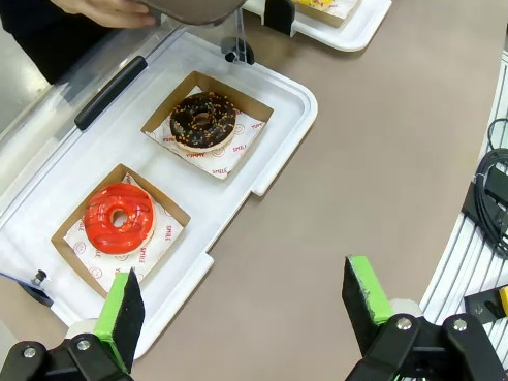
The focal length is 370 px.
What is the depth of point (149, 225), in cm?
44.8
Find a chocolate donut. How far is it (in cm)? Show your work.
Position in the image: (202, 121)
Endpoints: (170, 121), (234, 121)
Span in the image = 234 - 170 = 64 px
Actual span ~ 9.0 cm
Depth = focal length * actual span / span in the image = 370 * 9.0 / 64 = 52.0 cm
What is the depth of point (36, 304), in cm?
43.9
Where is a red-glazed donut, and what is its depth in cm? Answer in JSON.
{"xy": [113, 240], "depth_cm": 43.8}
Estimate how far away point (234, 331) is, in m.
0.42
